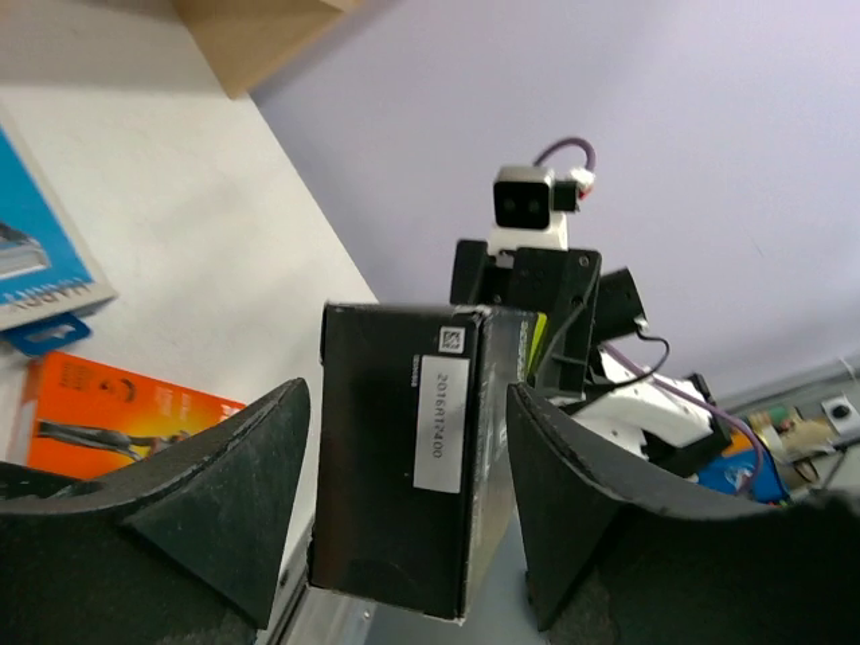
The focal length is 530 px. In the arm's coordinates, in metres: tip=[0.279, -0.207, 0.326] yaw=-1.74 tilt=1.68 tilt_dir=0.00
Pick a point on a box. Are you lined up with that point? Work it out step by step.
Box: at (417, 487)
Where the gripper would land if lowered vertically: (347, 417)
Error right in the picture ≈ 0.024 m
Error up in the picture ≈ -0.013 m
Picture right, in the arm's axes = (cos(yaw), sin(yaw)) = (cos(-1.74), sin(-1.74)) = (-0.168, -0.986)
Picture up, in the arm's axes = (-sin(yaw), cos(yaw)) = (0.986, -0.168)
Move = error right · picture right + error up · picture up = 0.024 · (-0.168, -0.986) + (-0.013) · (0.986, -0.168) = (-0.017, -0.021) m
Goal = tip + move = (0.279, -0.207) + (-0.017, -0.021) = (0.262, -0.228) m
Length of the move = √((-0.017)² + (-0.021)²) = 0.027 m
Lined up (within 0.02 m)? 0.027 ≥ 0.02, so no
